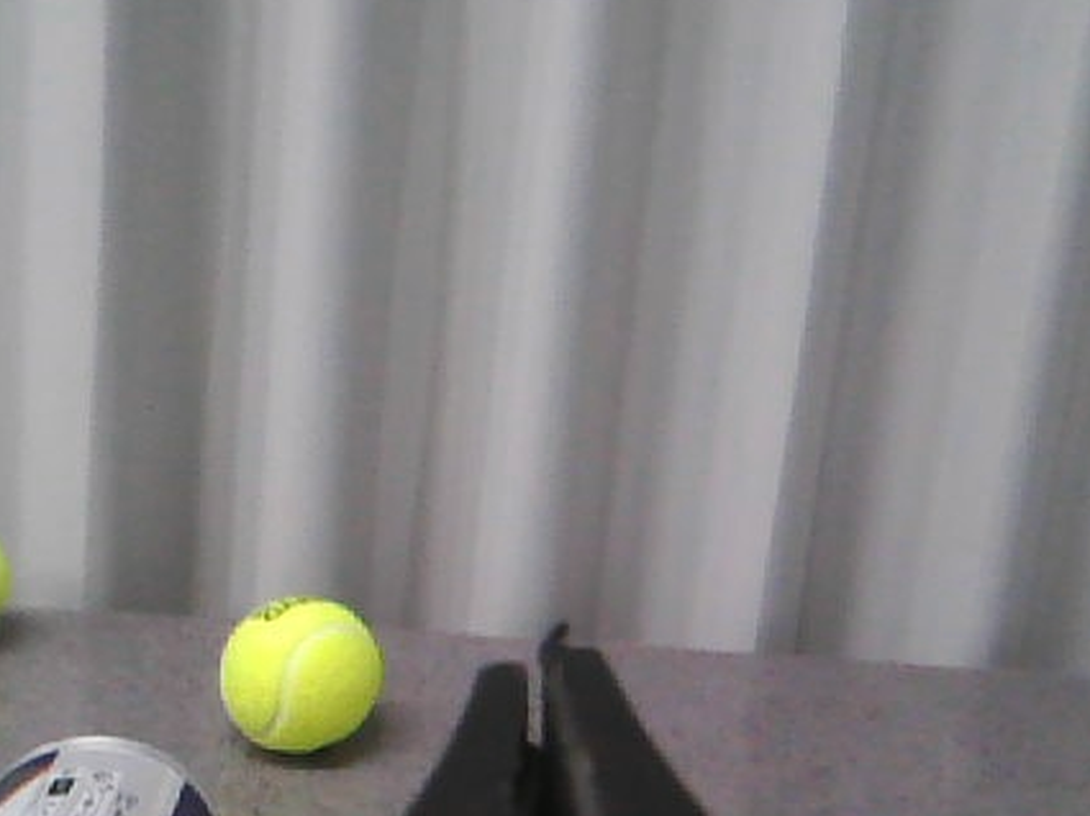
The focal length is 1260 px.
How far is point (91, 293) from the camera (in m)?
0.67
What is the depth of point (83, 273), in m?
0.67
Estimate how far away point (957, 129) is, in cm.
69.6
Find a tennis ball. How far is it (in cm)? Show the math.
Position in the image: (303, 671)
Endpoints: (221, 676), (383, 676)
Size in the image = 383 − 221 = 162 px
Physical size ≈ 6.9 cm
Distance from the camera = focal length × physical size ÷ size in the image = 1260 × 6.9 ÷ 162 = 53.7 cm
